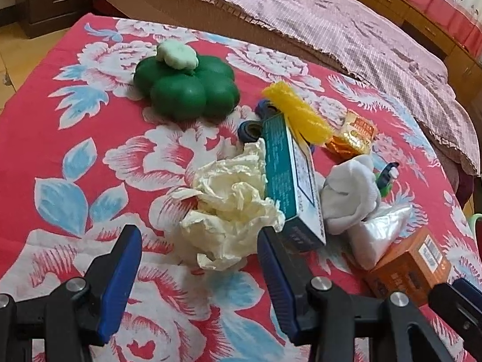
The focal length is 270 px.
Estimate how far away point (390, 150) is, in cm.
28.6
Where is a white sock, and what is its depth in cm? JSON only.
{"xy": [349, 196], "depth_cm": 16.2}
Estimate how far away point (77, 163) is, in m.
0.174
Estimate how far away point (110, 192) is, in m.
0.168
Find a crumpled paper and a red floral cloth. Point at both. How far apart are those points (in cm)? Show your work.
Crumpled paper: at (228, 205), depth ≈ 14.2 cm
Red floral cloth: at (28, 178), depth ≈ 15.7 cm
Difference in the image plane ≈ 13.1 cm
Depth difference = 15.7 − 14.2 = 1.5 cm
Distance = √(difference in the image plane² + depth difference²) = √(13.1² + 1.5²) = 13.2 cm
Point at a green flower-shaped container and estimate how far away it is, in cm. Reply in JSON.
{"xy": [188, 85], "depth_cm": 21.2}
